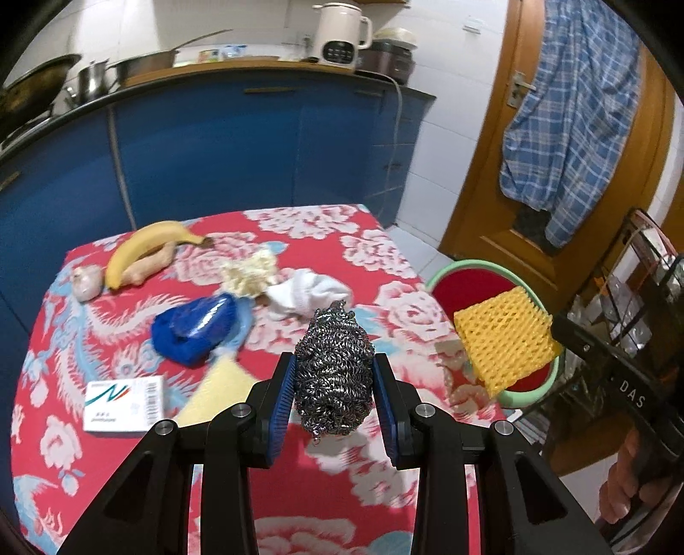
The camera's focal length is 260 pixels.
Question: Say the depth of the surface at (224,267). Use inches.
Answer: 10.5

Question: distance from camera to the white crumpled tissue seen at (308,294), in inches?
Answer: 9.3

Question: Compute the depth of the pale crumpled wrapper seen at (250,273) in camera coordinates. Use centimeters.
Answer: 24.4

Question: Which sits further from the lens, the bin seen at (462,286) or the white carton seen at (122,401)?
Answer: bin

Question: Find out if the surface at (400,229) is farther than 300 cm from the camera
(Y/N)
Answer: N.

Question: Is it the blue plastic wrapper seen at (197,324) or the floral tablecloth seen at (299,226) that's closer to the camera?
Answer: blue plastic wrapper

